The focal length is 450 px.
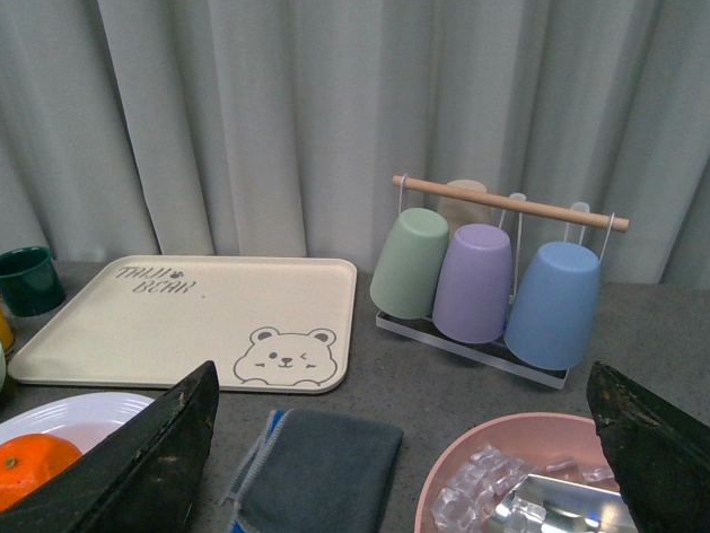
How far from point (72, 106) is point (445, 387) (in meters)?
0.585

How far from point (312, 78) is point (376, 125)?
0.102 metres

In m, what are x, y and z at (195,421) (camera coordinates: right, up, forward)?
(-0.031, -0.030, 0.086)

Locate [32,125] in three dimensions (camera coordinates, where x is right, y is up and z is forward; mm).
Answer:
(-451, 197, 626)

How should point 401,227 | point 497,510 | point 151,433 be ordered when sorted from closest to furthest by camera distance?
point 151,433, point 497,510, point 401,227

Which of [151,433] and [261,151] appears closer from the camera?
[151,433]

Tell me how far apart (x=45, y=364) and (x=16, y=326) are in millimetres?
111

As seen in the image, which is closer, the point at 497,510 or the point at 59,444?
the point at 497,510

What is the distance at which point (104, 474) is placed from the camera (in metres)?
0.066

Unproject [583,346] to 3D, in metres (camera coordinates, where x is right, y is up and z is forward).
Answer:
(0.218, -0.076, 0.426)

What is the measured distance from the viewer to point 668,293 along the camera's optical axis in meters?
0.640

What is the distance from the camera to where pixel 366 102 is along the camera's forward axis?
56.2 cm

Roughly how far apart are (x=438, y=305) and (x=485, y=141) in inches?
9.72

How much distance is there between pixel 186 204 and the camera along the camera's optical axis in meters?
0.659

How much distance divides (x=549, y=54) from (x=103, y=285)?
68.9cm

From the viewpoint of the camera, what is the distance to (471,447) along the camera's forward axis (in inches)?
12.31

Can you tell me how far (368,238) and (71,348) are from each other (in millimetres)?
410

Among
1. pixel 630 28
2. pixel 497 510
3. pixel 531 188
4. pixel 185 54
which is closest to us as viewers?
pixel 497 510

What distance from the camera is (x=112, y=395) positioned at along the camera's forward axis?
44.7 centimetres

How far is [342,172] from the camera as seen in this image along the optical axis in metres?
0.622

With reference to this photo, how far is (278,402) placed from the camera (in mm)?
467

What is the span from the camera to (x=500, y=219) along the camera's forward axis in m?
0.532

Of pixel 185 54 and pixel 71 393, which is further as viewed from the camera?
pixel 185 54
